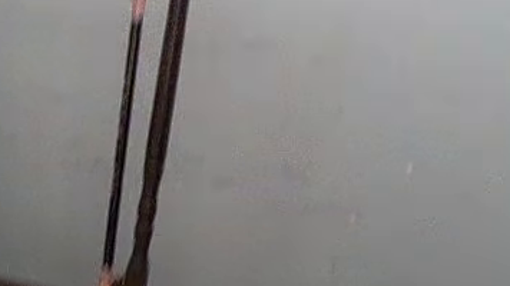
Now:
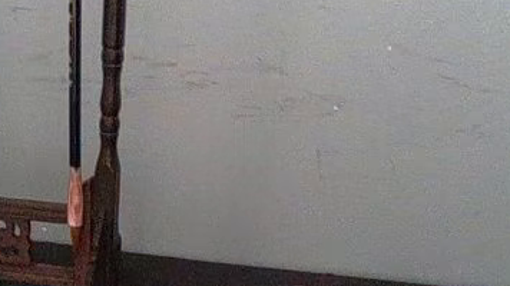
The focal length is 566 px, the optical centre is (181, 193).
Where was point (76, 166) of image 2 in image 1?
[109, 264]
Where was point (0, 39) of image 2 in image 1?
[41, 123]
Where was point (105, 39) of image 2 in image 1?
[149, 148]
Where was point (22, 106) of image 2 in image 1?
[54, 186]
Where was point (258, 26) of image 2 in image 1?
[285, 135]
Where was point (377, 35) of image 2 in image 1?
[397, 153]
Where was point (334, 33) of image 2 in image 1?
[357, 148]
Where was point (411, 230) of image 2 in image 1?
out of view
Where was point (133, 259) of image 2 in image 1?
out of view
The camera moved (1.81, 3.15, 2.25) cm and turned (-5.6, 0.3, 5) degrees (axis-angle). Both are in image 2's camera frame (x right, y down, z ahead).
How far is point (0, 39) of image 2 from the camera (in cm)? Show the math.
In image 1: (41, 123)
Lens distortion: small
Corrected for the turn = (41, 123) rotated by (5.6, -0.3, -5) degrees = (27, 79)
Disparity in y = 79 − 39 = 40 px
Pixels from centre = 79 − 193 = -114 px
Depth = (focal length × move down − pixels from centre × move ahead) / disparity = (566 × 3.15 − (-114) × 2.25) / 40 = (1782.9 − (-256.5)) / 40 = 2039.4 / 40 = 51.0 cm
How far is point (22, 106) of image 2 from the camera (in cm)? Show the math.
In image 1: (54, 186)
Lens distortion: small
Corrected for the turn = (54, 186) rotated by (5.6, -0.3, -5) degrees = (48, 142)
Disparity in y = 142 − 106 = 36 px
Pixels from centre = 142 − 193 = -51 px
Depth = (focal length × move down − pixels from centre × move ahead) / disparity = (566 × 3.15 − (-51) × 2.25) / 36 = (1782.9 − (-114.75)) / 36 = 1897.65 / 36 = 52.7 cm
